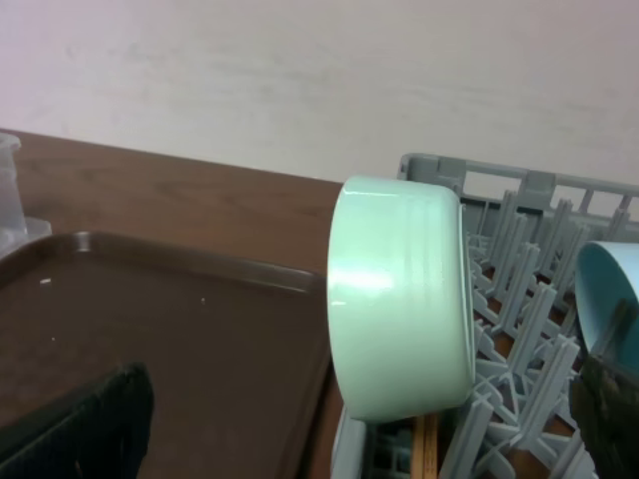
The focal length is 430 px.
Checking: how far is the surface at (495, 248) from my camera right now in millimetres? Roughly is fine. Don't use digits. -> Four hundred forty-four millimetres
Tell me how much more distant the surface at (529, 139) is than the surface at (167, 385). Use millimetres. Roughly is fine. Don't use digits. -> Two hundred twenty-three millimetres
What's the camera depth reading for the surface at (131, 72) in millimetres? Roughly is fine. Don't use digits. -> Six hundred twenty millimetres
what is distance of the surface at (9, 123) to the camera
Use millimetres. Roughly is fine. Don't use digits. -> Seven hundred thirteen millimetres
